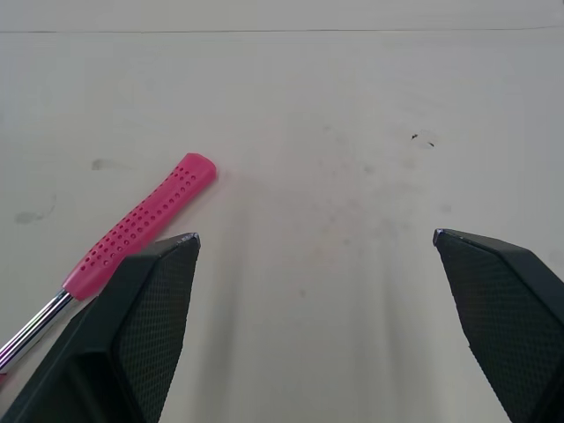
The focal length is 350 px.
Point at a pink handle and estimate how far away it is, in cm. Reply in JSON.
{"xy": [195, 172], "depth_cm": 20.3}
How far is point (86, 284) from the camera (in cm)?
17.1
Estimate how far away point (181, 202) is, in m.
0.195
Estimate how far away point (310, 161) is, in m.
0.213
